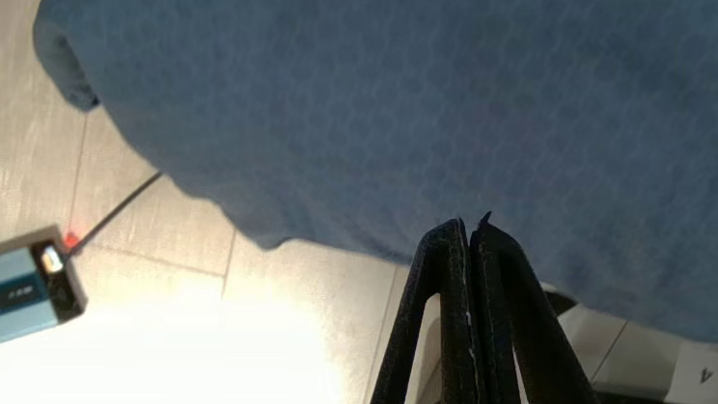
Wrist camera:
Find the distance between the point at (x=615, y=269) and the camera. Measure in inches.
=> 8.9 inches
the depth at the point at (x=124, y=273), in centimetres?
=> 75.5 centimetres
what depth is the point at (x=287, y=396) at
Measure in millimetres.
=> 765 millimetres
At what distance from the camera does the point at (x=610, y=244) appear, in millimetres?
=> 211 millimetres
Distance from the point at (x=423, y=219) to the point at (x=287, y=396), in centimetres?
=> 59.3 centimetres
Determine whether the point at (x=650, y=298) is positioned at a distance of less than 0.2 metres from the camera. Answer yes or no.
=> no
